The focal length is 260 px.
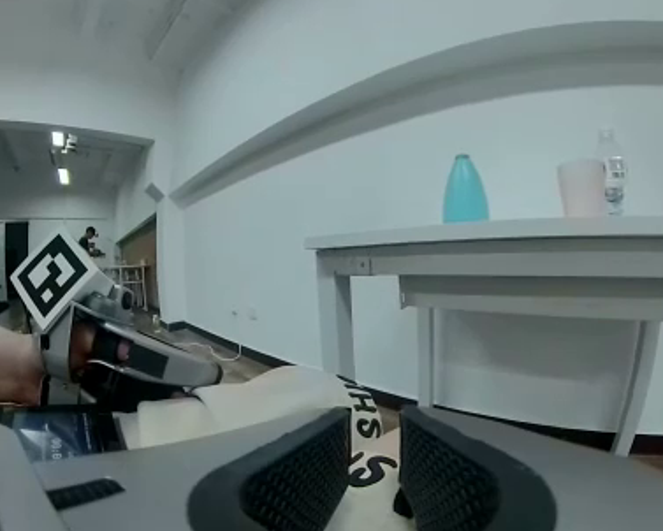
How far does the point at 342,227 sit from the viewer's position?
52.79 inches

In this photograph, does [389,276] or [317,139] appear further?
[317,139]

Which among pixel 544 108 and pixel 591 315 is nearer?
pixel 591 315

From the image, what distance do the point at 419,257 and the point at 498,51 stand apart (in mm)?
972

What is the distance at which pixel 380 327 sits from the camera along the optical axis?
116.8 centimetres

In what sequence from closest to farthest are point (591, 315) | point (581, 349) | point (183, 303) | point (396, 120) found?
point (591, 315), point (581, 349), point (396, 120), point (183, 303)

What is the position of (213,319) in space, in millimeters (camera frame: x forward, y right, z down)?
(2415, -1111, 489)

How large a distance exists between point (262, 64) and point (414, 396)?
2193mm

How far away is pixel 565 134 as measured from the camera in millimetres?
654

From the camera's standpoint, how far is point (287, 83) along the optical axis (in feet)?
4.568

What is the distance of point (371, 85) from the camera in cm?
107.0

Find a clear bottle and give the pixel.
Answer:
(612, 173)

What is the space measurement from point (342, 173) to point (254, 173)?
2.778 ft

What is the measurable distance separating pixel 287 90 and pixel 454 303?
1.510 m

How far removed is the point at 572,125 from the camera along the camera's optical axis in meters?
0.633

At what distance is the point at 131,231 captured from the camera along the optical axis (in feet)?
14.683

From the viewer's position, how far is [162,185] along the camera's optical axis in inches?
111.56

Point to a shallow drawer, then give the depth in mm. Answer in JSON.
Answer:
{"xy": [558, 298], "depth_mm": 308}

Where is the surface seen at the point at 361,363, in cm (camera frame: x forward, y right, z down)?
(125.5, 14.0, 48.4)

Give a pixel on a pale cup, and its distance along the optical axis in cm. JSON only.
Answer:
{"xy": [581, 189], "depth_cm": 28.0}
